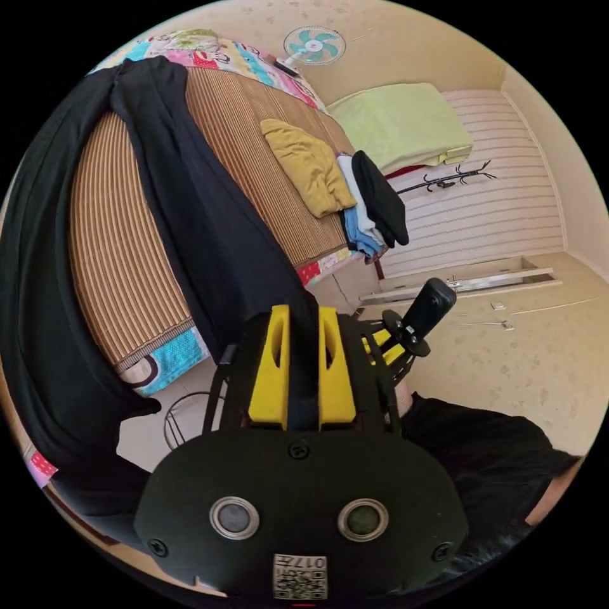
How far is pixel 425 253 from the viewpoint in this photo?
5.664 ft

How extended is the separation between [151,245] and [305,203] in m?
0.351

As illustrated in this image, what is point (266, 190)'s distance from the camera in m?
0.308

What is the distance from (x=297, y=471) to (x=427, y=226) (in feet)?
7.278

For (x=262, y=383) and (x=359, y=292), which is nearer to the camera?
(x=262, y=383)

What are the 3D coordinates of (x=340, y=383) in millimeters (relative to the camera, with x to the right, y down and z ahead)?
(14, 31, 73)

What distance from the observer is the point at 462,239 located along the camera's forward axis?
1.393 meters

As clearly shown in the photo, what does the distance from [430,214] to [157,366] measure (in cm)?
225.0

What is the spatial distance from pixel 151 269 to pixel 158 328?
2.78 inches

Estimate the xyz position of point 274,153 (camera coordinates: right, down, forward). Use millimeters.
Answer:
(-82, -384, 334)

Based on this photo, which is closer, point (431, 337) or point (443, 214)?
point (431, 337)

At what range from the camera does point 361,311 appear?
171.4 centimetres

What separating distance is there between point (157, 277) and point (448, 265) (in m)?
2.348

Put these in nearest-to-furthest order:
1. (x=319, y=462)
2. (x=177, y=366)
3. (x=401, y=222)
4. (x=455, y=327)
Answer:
1. (x=319, y=462)
2. (x=177, y=366)
3. (x=401, y=222)
4. (x=455, y=327)

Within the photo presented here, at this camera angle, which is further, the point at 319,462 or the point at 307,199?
the point at 307,199

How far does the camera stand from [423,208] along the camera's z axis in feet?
4.849

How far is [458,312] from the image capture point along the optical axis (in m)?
0.969

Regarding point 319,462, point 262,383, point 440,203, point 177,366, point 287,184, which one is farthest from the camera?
point 440,203

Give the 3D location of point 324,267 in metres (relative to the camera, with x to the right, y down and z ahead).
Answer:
(0.041, -0.107, 0.432)

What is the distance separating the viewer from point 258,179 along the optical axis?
0.296 m

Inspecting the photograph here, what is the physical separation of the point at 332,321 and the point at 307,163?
1.462ft

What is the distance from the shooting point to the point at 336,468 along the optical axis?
0.133 ft

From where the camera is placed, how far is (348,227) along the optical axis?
512mm
